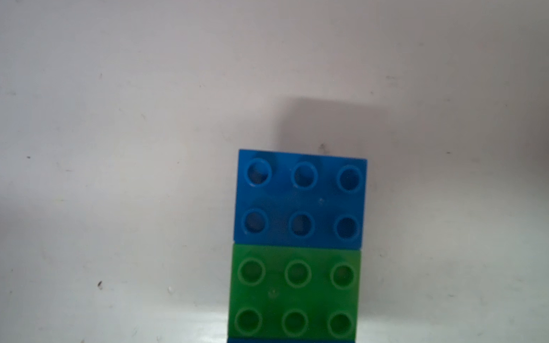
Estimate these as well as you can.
**Question:** Depth-wise, how much farther is the point at 543,308 than the green brick at 295,293 in m? Use a full sentence.
**Answer:** The difference in camera distance, the point at 543,308 minus the green brick at 295,293, is 0.037 metres.

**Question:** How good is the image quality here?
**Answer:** The picture is a little soft and dim, but the main objects are still clear.

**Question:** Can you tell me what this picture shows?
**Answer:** A blue and a green toy building brick sit in a line on a pale, slightly marked surface, with a sliver of more blue at the bottom edge.

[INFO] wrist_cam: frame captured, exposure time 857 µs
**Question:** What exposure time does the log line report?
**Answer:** 857 µs

**Question:** how far away is the green brick at 295,293 from the point at 33,122
(in m) Use a full sentence.
**Answer:** The Euclidean distance from the point at 33,122 to the green brick at 295,293 measures 0.165 metres.

**Question:** Depth of the point at 33,122 from the viewer in m? Use a full sentence.
**Answer:** In camera coordinates, the point at 33,122 has a depth of 0.141 metres.

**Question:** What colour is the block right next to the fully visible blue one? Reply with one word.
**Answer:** Green

**Question:** What's the distance to the point at 367,158 from the camera position in m? Use a full sentence.
**Answer:** The distance between the lens and the point at 367,158 is 0.127 metres.

